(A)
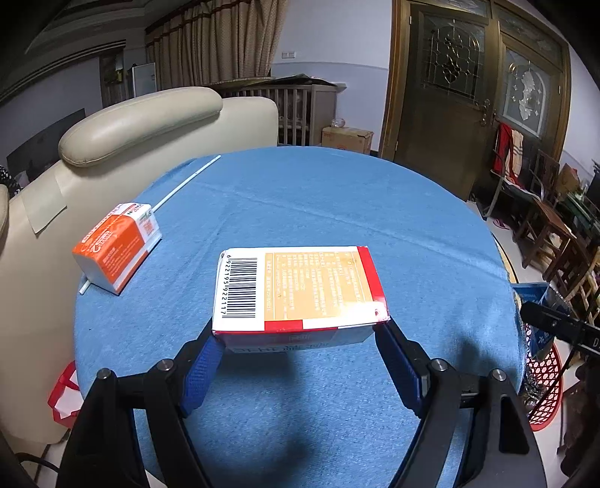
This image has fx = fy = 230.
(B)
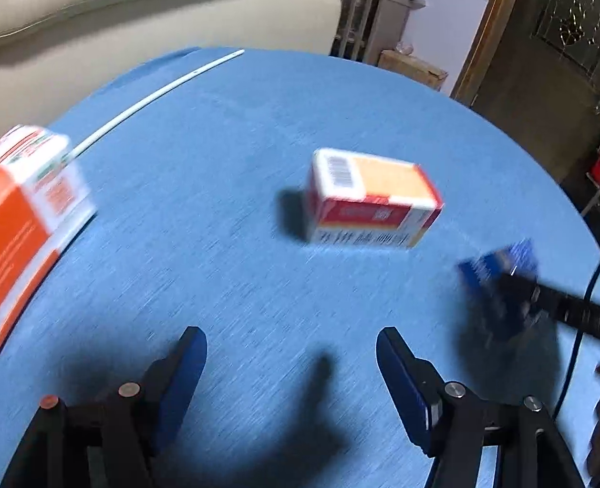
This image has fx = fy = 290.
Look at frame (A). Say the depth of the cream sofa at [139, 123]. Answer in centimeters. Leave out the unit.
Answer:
37.9
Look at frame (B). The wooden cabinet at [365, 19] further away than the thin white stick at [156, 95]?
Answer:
yep
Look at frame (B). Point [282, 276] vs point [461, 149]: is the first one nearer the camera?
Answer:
yep
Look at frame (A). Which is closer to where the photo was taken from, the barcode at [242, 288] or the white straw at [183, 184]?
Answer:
barcode
